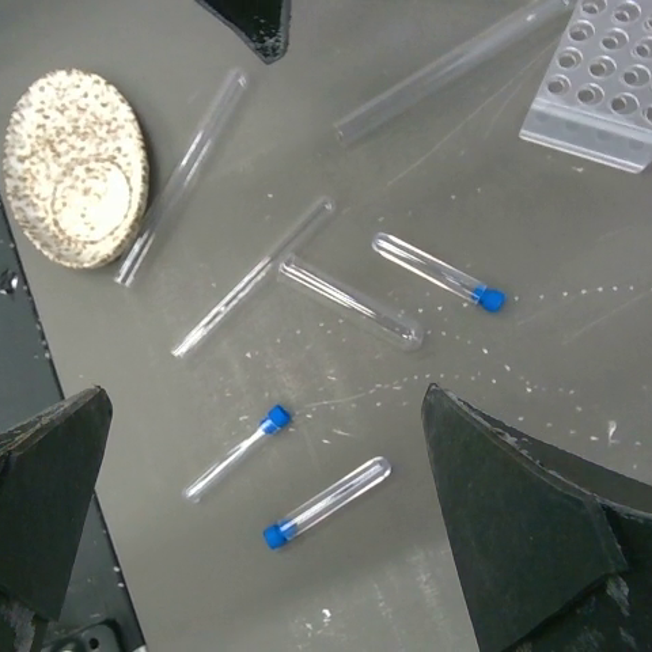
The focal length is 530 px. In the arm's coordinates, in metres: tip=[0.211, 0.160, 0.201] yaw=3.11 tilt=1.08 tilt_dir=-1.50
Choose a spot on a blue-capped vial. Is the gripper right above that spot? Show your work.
Blue-capped vial: at (276, 420)
Going straight down, the gripper lands at: (323, 423)
Offset right in the picture: about -0.028 m
Offset up in the picture: about 0.001 m
Picture right, in the arm's axes = (cos(yaw), sin(yaw)) = (cos(3.11), sin(3.11)) = (-1.000, 0.032)
Picture up, in the arm's axes = (-sin(yaw), cos(yaw)) = (-0.032, -1.000)
Move = offset right * picture right + offset up * picture up = -0.028 * (-1.000, 0.032) + 0.001 * (-0.032, -1.000) = (0.028, -0.002) m
Goal = tip + move = (0.211, 0.160) + (0.028, -0.002) = (0.239, 0.158) m
Distance to move = sqrt(0.028^2 + (-0.002)^2) = 0.028 m
Lined up (within 0.02 m)? 0.028 >= 0.02, so no
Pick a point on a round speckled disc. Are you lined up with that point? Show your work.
Round speckled disc: at (75, 150)
Going straight down, the gripper lands at: (323, 423)
Offset right in the picture: about -0.187 m
Offset up in the picture: about 0.204 m
Picture right, in the arm's axes = (cos(yaw), sin(yaw)) = (cos(3.11), sin(3.11)) = (-1.000, 0.032)
Picture up, in the arm's axes = (-sin(yaw), cos(yaw)) = (-0.032, -1.000)
Move = offset right * picture right + offset up * picture up = -0.187 * (-1.000, 0.032) + 0.204 * (-0.032, -1.000) = (0.180, -0.210) m
Goal = tip + move = (0.211, 0.160) + (0.180, -0.210) = (0.391, -0.050) m
Distance to move = sqrt(0.180^2 + (-0.210)^2) = 0.277 m
Lined up (within 0.02 m)? 0.277 >= 0.02, so no
